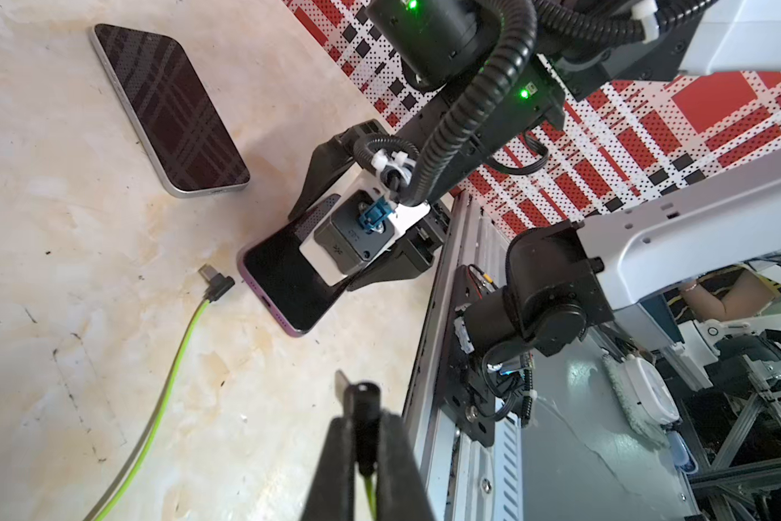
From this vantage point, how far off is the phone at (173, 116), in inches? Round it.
12in
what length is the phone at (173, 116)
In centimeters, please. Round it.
15cm
